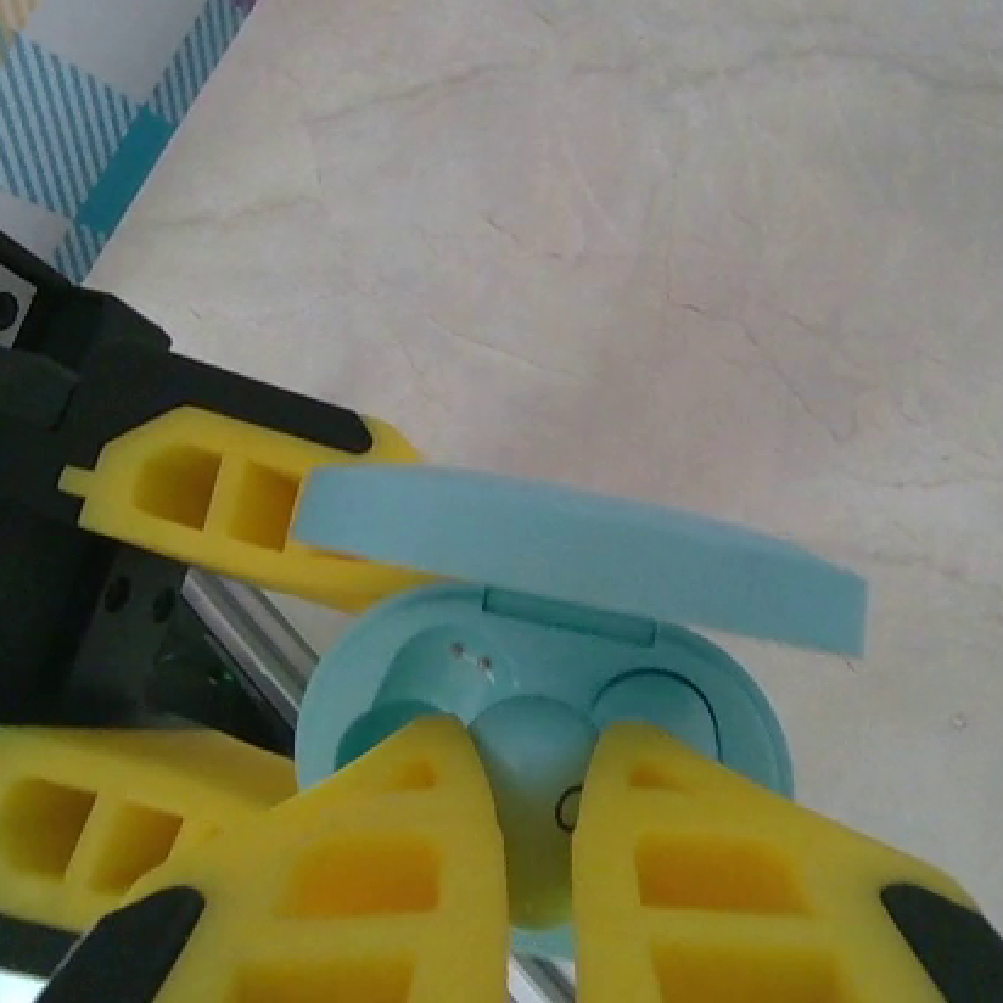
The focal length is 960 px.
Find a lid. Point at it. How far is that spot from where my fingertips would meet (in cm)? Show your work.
Where the fingertips would meet: pixel (537, 782), depth ≈ 9.3 cm
Lid: pixel (529, 539), depth ≈ 8.5 cm
Ahead = object depth - fingertip depth = 8.5 - 9.3 = -0.8 cm
Right of the fingertips ≈ -0.1 cm
Down from the fingertips ≈ -2.5 cm
Distance = sqrt(ahead^2 + right^2 + down^2) = sqrt((-0.8)^2 + (-0.1)^2 + (-2.5)^2) = 2.6 cm
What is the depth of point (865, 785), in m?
0.331
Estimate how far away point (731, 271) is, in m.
0.391
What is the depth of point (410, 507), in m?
0.090
